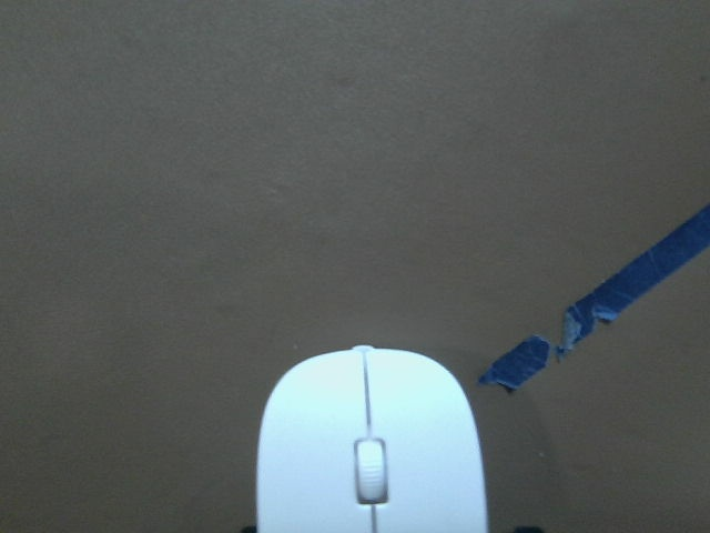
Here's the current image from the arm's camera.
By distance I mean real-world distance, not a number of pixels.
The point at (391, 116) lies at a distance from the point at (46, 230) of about 0.096 m.
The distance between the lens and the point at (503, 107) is 0.136 m.
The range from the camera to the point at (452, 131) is 0.136 m.
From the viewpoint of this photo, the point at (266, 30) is 0.132 m away.
